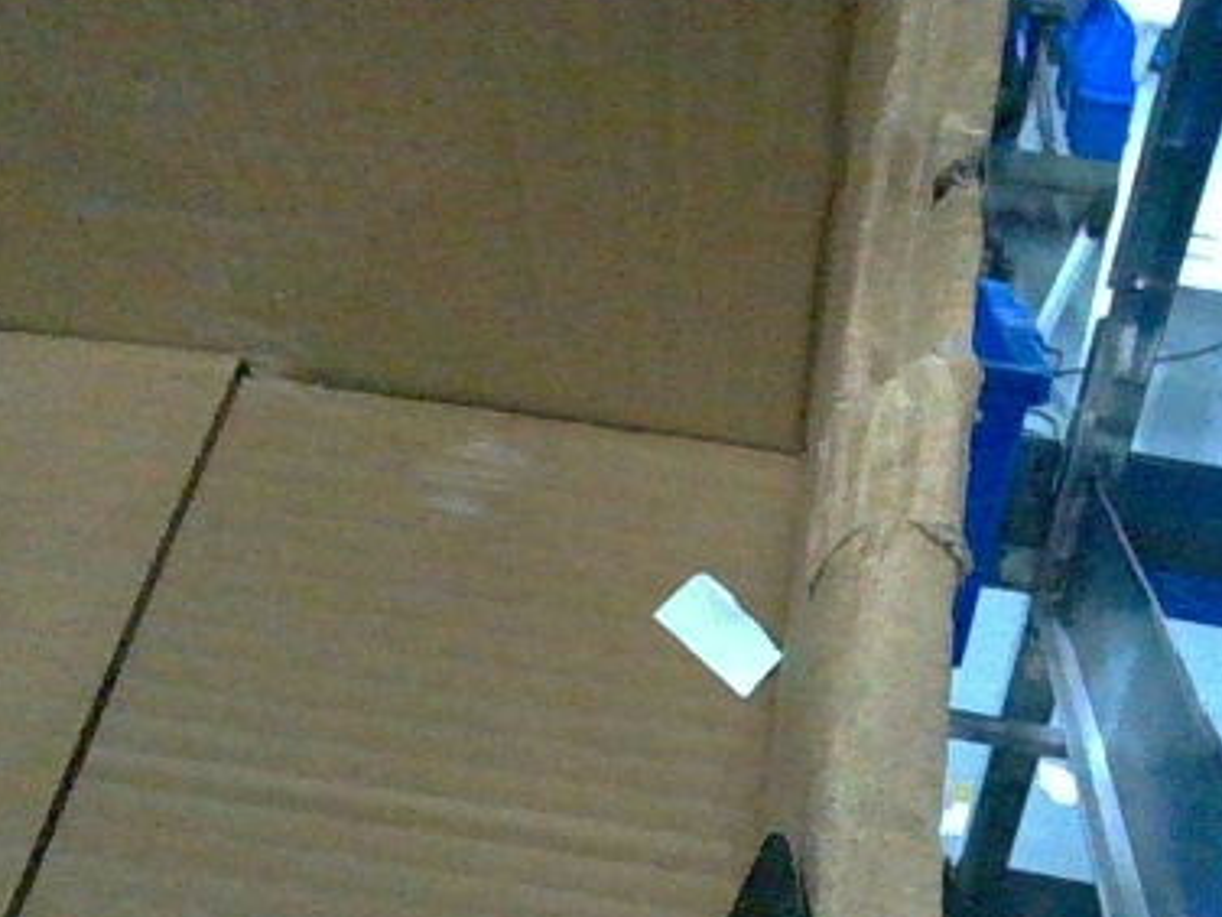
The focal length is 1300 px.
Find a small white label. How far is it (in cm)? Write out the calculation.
Pixel: (719, 635)
Edges: (677, 591), (764, 679)
Size in pixels = √((764 − 677)² + (679 − 591)²) = 124 px
Real size ≈ 2.9 cm
Distance = focal length × real size / size in pixels = 1300 × 2.9 / 124 = 30.4 cm
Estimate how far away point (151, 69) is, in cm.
24.9
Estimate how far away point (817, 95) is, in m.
0.231
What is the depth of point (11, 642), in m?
0.291
